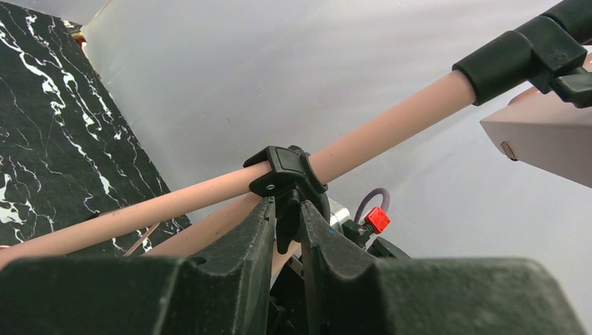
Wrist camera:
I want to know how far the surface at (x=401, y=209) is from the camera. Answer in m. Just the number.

0.479

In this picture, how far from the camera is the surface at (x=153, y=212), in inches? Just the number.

6.2

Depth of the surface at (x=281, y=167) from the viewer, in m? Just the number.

0.153

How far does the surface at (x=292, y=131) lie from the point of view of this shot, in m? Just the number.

0.490

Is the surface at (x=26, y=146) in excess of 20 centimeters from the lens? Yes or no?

Yes

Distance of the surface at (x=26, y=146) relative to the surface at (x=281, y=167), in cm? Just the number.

37.0

